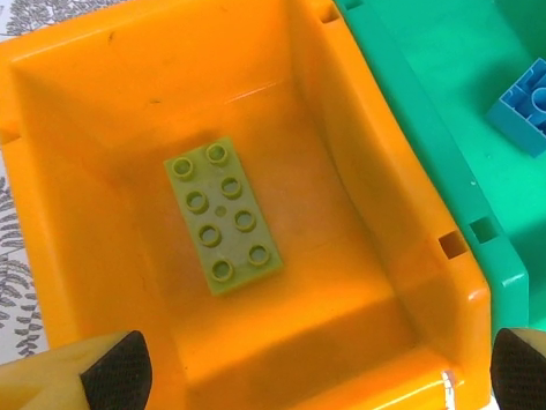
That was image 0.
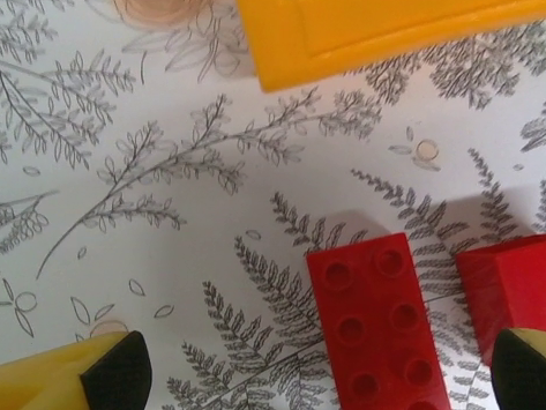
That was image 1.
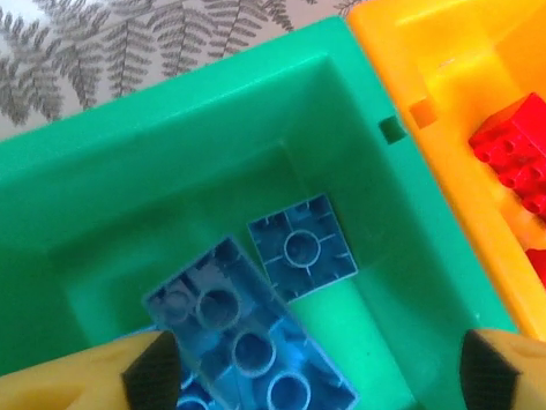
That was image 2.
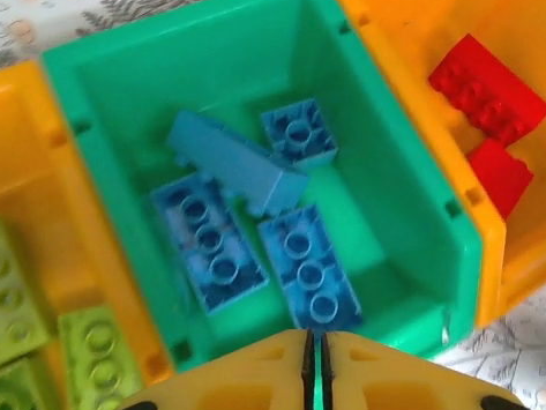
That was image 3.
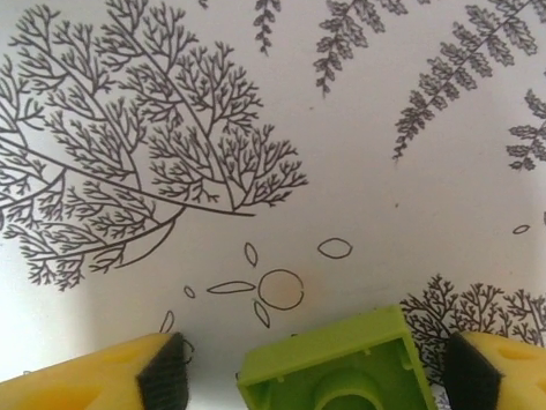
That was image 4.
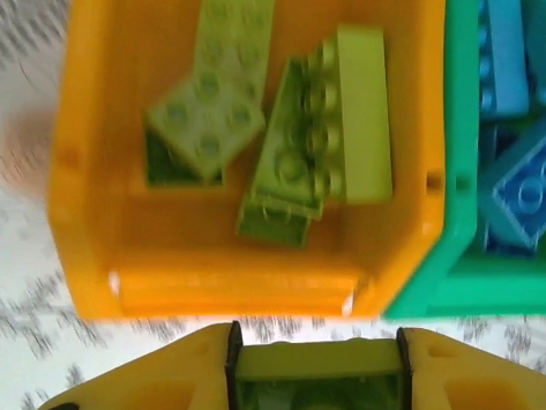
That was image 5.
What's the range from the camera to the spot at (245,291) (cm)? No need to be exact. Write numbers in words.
Eighteen centimetres.
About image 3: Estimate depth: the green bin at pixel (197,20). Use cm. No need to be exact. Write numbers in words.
Eighteen centimetres.
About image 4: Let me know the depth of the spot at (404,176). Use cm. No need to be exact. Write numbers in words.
Eight centimetres.
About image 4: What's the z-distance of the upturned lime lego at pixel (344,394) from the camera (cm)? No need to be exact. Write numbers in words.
Eight centimetres.
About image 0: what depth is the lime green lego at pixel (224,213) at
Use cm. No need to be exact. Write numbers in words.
Twenty centimetres.
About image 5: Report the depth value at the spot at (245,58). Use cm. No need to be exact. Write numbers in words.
Nineteen centimetres.
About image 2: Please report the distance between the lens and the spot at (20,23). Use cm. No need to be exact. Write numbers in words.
Eighteen centimetres.
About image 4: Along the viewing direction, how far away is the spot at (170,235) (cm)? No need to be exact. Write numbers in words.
Nine centimetres.
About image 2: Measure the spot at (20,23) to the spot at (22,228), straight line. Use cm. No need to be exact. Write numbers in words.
Ten centimetres.
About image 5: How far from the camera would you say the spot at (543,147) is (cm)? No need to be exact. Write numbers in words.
Nineteen centimetres.
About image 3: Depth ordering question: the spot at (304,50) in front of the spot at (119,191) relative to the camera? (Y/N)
N.
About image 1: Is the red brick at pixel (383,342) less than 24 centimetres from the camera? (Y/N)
Y.
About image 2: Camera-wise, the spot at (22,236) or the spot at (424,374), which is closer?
The spot at (22,236).
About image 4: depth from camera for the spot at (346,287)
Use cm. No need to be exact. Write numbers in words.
Nine centimetres.
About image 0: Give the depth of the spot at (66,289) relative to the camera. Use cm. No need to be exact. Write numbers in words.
Fourteen centimetres.
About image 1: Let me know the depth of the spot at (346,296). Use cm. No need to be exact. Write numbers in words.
Thirteen centimetres.
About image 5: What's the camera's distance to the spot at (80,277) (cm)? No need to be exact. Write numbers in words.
Fifteen centimetres.
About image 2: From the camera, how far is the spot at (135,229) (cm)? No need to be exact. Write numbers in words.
Seventeen centimetres.
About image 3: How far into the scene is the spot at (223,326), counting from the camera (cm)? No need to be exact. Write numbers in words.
Twenty-three centimetres.
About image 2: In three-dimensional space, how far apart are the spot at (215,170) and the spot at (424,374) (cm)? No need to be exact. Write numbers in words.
Eleven centimetres.
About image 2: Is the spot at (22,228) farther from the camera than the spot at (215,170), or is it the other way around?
The spot at (215,170).
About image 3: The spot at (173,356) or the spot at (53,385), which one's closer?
The spot at (173,356).
